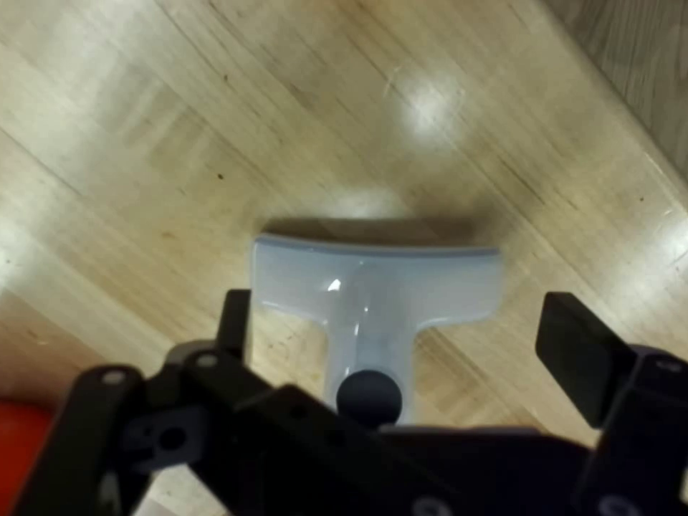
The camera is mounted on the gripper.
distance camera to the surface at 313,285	18.6 centimetres
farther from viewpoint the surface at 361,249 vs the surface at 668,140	The surface at 668,140
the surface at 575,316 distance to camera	14.7 centimetres
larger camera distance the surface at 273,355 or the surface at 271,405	The surface at 273,355
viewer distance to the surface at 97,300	20.3 centimetres
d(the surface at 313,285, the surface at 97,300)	8.9 centimetres
